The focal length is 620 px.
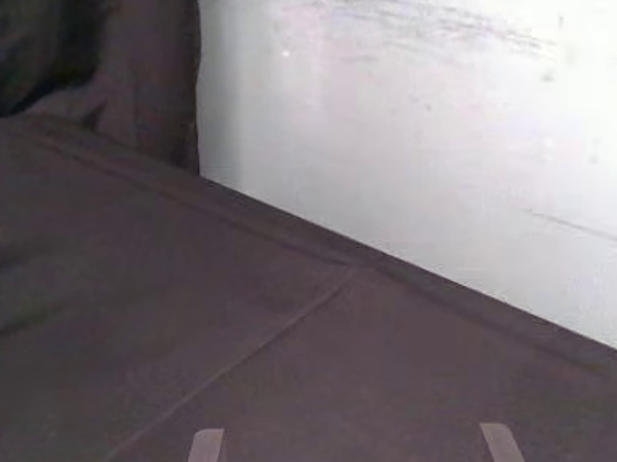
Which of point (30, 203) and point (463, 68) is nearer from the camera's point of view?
point (30, 203)

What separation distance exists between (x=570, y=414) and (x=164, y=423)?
25.5 cm

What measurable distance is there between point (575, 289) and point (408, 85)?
1.058ft

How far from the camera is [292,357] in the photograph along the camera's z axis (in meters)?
0.43

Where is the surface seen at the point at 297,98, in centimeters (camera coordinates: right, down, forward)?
(-1.6, -19.6, 92.1)

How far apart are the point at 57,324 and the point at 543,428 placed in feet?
1.13

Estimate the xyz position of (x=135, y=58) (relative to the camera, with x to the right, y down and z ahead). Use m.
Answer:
(-0.244, -0.243, 0.879)

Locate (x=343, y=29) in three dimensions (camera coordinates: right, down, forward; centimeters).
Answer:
(4.6, -26.6, 82.3)

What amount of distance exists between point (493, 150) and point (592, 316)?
23.1 cm

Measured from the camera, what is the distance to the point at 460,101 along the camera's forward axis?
2.446ft

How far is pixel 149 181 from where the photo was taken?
2.211ft

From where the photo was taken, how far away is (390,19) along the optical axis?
0.77m

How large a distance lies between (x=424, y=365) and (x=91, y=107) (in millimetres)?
684

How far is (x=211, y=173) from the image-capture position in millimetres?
1128

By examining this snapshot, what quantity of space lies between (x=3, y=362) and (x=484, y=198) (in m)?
0.57

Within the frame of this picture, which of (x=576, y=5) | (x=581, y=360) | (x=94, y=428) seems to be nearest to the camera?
(x=94, y=428)

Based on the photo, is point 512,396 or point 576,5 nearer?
point 512,396

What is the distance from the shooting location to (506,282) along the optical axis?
2.596 feet

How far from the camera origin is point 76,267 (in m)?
0.52

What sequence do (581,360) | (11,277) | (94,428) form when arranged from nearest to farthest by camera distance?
(94,428), (581,360), (11,277)

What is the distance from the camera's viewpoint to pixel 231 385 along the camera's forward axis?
405mm

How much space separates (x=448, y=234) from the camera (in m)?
0.83
